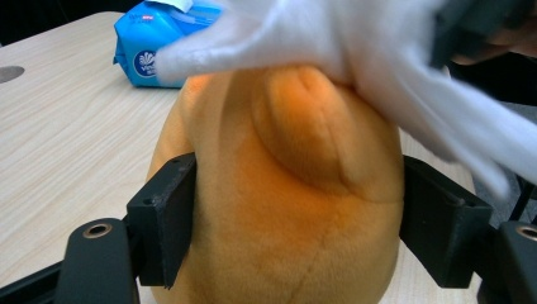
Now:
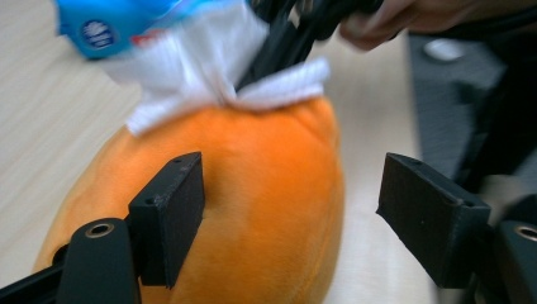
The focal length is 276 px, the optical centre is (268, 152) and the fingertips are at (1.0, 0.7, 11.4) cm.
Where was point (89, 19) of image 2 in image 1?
[143, 50]
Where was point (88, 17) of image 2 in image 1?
[142, 47]
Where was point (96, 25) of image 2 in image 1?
[149, 56]
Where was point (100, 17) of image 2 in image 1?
[152, 48]
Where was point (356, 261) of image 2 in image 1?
out of view
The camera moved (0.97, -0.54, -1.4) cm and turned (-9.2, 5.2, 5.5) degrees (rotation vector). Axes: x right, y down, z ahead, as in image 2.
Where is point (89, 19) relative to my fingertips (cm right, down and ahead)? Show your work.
In image 1: (143, 50)
Lens distortion: small
With the camera's turn undone = (143, 50) rotated by (9.2, -5.2, -5.5) degrees = (87, 5)
Shift in y = 5 - 19 = -14 px
Pixels from centre = 5 - 152 = -147 px
Depth = (focal length × move down - pixels from centre × move ahead) / shift = (276 × (-0.54) - (-147) × (-1.4)) / (-14) = (-149.04 - 205.8) / (-14) = -354.84 / (-14) = 25.3 cm
Right of the camera ≈ -16.6 cm
Down from the camera ≈ -12.4 cm
Offset = (right, down, depth) - fingertips = (-16.6, -12.4, 25.3) - (1.0, 0.7, 11.4) = (-17.6, -13.1, 13.9) cm
Would closing now pinch that exact spot? no
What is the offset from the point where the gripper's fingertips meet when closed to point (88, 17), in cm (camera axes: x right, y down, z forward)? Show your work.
In image 1: (142, 47)
Lens distortion: small, but the shift is too small to rely on once the turn is undone
Estimated depth ≈ 25.8 cm
Right of the camera ≈ -17.1 cm
Down from the camera ≈ -12.8 cm
Offset = (right, down, depth) - fingertips = (-17.1, -12.8, 25.8) - (1.0, 0.7, 11.4) = (-18.1, -13.5, 14.4) cm
Would closing now pinch that exact spot? no
